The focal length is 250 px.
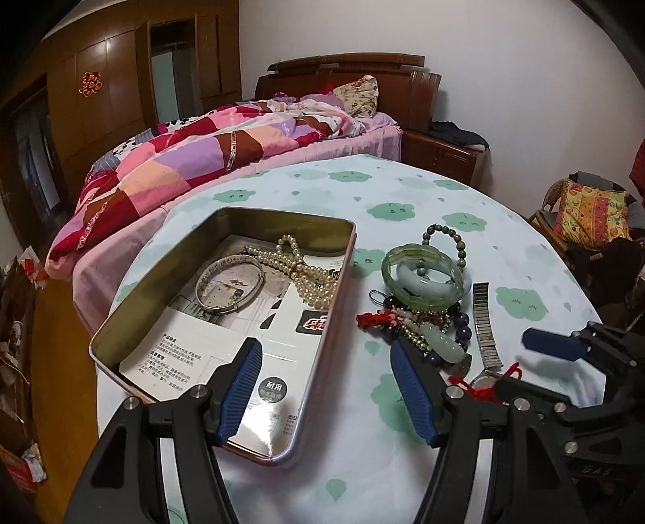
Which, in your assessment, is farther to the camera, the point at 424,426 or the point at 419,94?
the point at 419,94

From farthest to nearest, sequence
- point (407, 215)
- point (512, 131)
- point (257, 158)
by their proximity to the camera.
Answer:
point (512, 131)
point (257, 158)
point (407, 215)

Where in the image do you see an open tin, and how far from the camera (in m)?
[226,214], 0.246 m

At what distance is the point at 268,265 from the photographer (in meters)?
0.24

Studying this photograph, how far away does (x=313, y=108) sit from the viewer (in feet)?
4.08

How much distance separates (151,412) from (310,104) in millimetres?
1642

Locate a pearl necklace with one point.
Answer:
[311,282]

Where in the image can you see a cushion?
[589, 214]

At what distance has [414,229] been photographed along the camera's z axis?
28.5 centimetres

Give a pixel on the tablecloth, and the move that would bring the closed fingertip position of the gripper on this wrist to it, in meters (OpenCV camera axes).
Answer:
(403,181), offset (0.130, -0.194, 0.246)

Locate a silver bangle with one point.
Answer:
(200, 296)

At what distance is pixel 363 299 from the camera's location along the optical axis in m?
0.21

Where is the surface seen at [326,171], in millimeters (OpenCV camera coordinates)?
(2, -184, 401)

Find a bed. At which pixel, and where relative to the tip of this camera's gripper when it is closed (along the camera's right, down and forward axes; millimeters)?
(202,161), offset (-439, -449, 606)

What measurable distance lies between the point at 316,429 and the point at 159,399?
106mm

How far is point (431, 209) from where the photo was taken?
0.32 metres

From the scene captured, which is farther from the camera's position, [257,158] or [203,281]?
[257,158]

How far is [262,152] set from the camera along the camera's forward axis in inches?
35.51

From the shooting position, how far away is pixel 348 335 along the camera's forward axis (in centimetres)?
18.4

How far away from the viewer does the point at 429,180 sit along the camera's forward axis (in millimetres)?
386

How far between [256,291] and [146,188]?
2.392 feet

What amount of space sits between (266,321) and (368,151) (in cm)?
131.5

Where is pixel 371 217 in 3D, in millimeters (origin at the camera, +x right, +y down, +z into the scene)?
(58, -76, 303)
